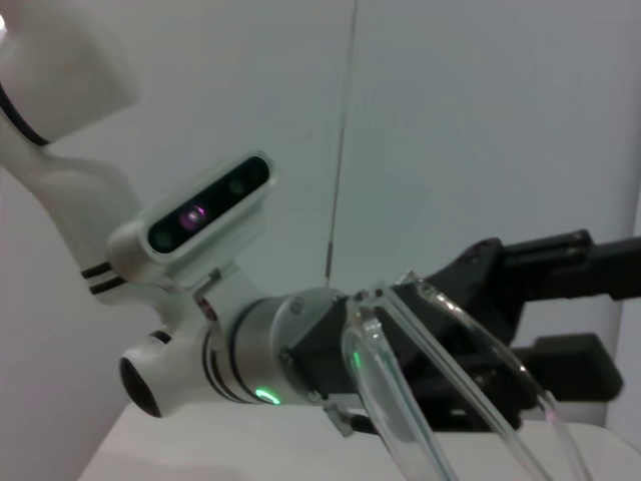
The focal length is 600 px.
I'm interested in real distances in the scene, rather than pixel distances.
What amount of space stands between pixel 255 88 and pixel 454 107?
230mm

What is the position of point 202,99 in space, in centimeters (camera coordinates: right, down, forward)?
(-14.0, -16.0, 68.3)

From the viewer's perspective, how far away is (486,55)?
705 mm

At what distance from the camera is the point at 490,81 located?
2.326ft

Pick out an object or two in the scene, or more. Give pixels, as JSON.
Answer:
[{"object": "clear glasses", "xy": [389, 386]}]

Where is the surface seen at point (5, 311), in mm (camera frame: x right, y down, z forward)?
(-365, 78, 695)

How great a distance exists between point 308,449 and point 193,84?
0.41 meters

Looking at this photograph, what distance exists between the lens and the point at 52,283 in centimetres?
69.4

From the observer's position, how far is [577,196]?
0.73m

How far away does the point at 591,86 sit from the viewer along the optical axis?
720 mm

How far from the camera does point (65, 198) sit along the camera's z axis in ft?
1.19

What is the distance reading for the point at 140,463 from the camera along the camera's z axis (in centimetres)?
55.9

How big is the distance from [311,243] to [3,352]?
0.37 metres

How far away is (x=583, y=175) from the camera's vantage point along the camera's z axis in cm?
73.2

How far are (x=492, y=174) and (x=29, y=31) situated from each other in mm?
528
